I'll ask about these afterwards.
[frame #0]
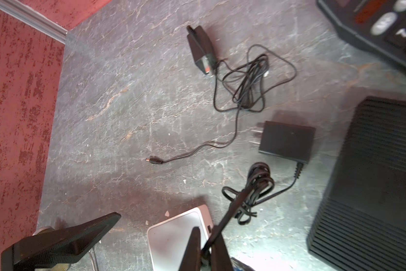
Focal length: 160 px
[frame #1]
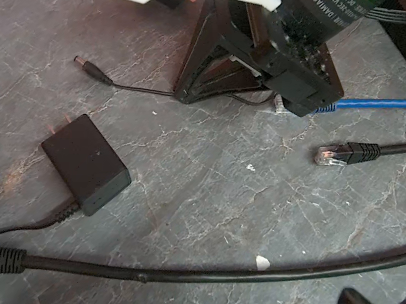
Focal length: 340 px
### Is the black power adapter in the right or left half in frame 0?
Right

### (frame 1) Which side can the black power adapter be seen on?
Left

